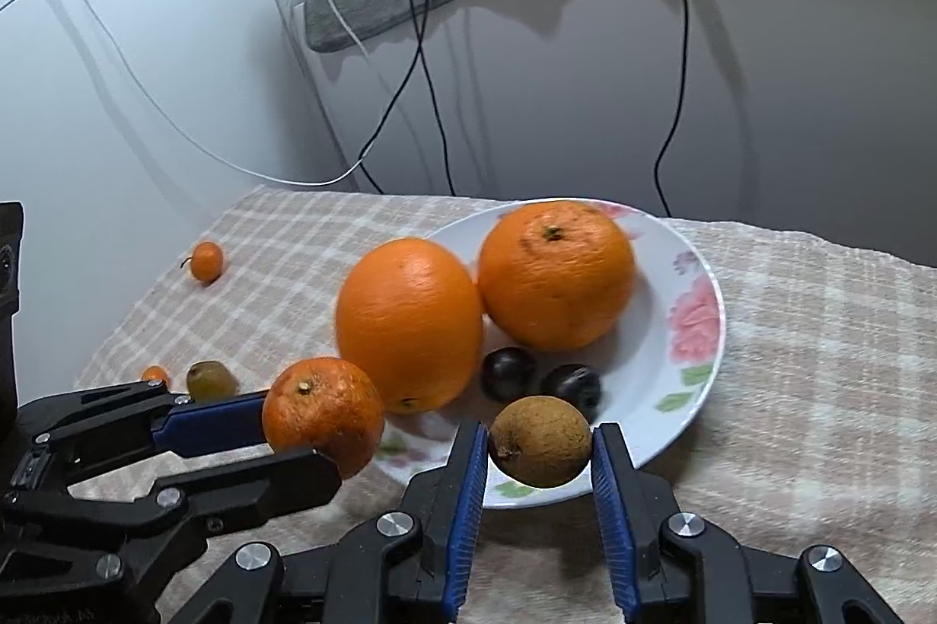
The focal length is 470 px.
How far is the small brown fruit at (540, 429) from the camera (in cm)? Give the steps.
Actual size ≈ 2.4 cm
Edge pixels: (540, 396), (540, 488)
Size in the image = 488 - 396 = 92 px
Distance from the camera = focal length * actual size / size in the image = 470 * 2.4 / 92 = 12.3 cm
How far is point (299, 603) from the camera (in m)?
0.06
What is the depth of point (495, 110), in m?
0.47
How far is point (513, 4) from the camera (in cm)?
36.3
